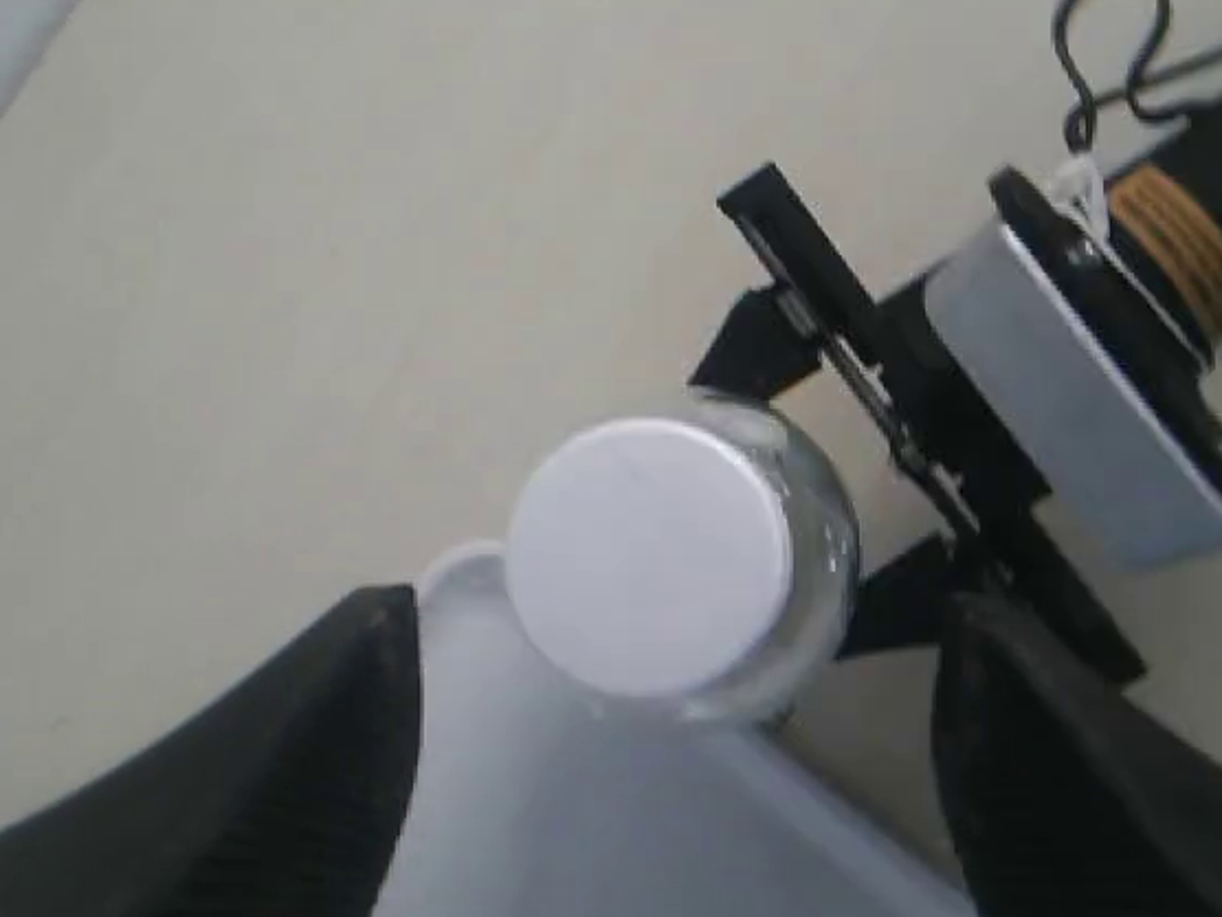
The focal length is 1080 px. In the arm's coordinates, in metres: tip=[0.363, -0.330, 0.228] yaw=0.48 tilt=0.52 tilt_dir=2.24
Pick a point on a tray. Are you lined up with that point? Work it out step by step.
Tray: at (614, 854)
Where the gripper would land: (706, 653)
Offset right in the image ≈ -0.047 m
Offset up in the image ≈ -0.084 m
Image right, in the arm's axes = (cos(yaw), sin(yaw)) = (cos(0.48), sin(0.48)) = (0.887, 0.462)
Image up, in the arm's axes = (-sin(yaw), cos(yaw)) = (-0.462, 0.887)
Move = offset right · image right + offset up · image up = -0.047 · (0.887, 0.462) + (-0.084) · (-0.462, 0.887) = (-0.003, -0.096) m
New position = tip + move = (0.363, -0.330) + (-0.003, -0.096) = (0.360, -0.426) m
Length of the move = √((-0.003)² + (-0.096)²) = 0.096 m
Lined up (within 0.02 m)? 0.096 ≥ 0.02, so no
